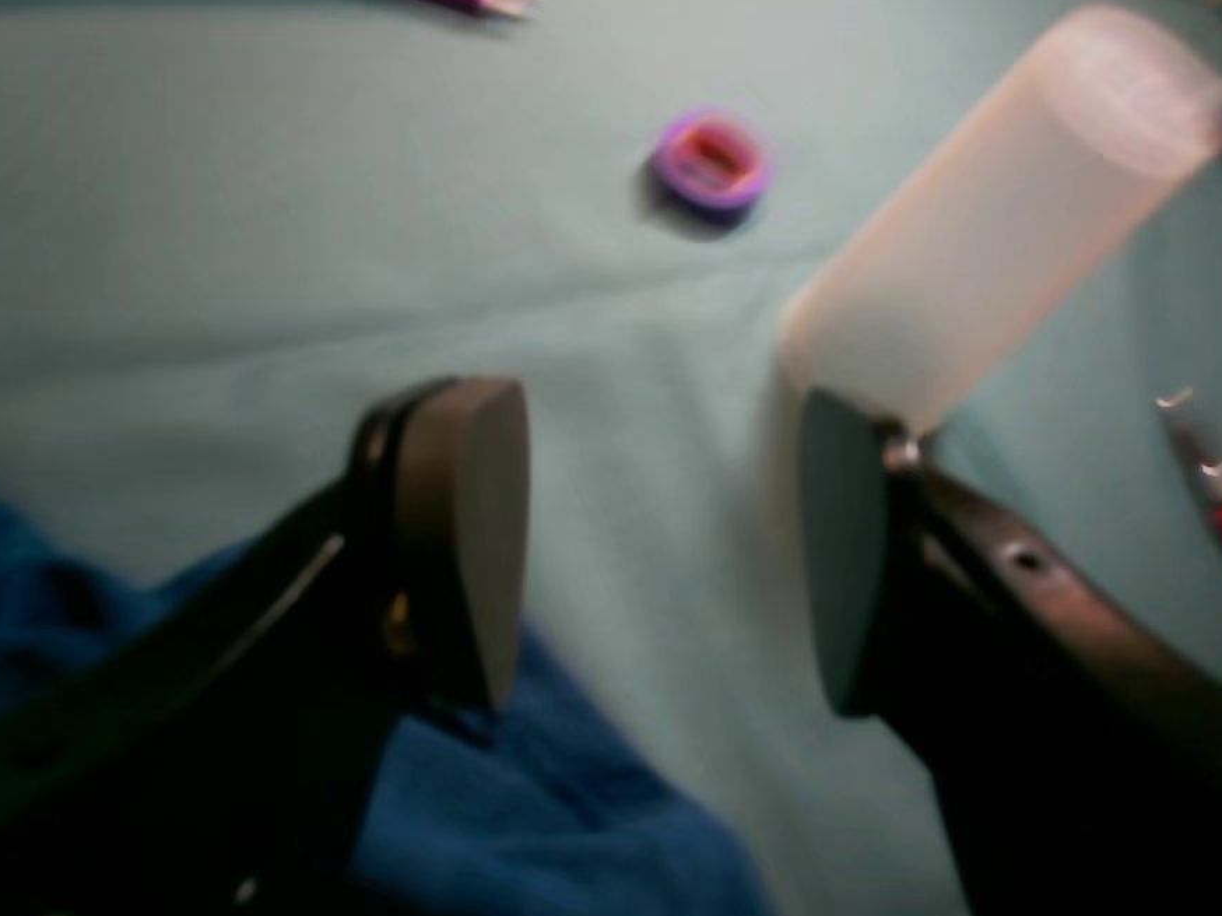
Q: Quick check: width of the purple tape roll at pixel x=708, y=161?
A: 4.8 centimetres
